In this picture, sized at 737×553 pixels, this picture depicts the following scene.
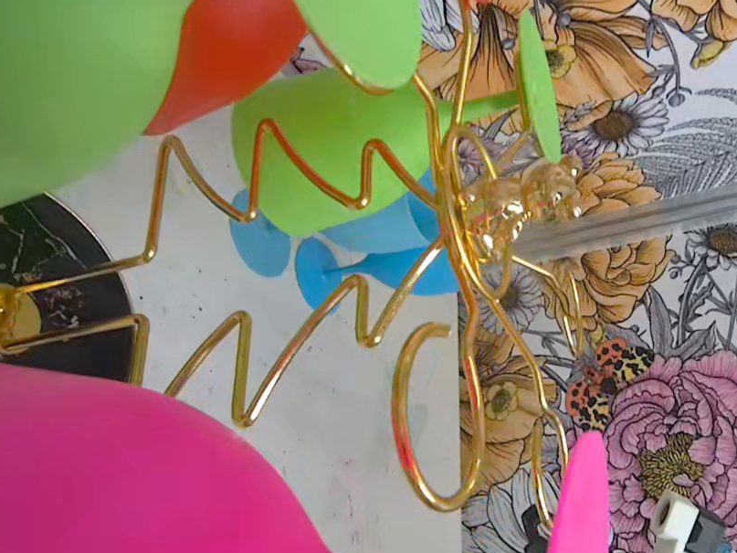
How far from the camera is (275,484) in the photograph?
12.6 centimetres

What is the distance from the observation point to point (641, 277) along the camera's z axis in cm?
91.2

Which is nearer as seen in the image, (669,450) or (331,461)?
(331,461)

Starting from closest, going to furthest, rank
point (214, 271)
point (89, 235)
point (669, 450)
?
point (89, 235)
point (214, 271)
point (669, 450)

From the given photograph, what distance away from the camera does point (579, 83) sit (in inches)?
28.56

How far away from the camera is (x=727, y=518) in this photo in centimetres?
71.8

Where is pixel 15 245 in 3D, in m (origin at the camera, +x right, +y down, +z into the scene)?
(-0.183, -0.011, 0.407)

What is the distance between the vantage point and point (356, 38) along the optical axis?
16.3cm

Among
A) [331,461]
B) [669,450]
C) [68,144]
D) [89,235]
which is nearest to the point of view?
[68,144]

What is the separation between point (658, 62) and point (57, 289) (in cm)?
61.6

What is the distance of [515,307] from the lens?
1.01 m

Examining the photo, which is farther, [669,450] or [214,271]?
[669,450]

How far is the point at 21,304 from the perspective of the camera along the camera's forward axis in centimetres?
40.2

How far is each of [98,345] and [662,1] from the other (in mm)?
580

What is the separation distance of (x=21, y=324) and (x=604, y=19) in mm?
569

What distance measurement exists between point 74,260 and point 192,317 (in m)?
0.11

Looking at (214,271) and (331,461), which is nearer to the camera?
(214,271)

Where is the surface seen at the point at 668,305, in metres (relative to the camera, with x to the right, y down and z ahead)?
(0.458, 0.037, 0.872)

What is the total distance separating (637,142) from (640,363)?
30.4 cm

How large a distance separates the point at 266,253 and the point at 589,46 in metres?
0.40

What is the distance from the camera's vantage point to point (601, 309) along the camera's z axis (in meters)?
0.93

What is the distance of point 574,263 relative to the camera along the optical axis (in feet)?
3.23

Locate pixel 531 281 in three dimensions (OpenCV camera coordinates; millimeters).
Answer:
(276, 5, 1017)
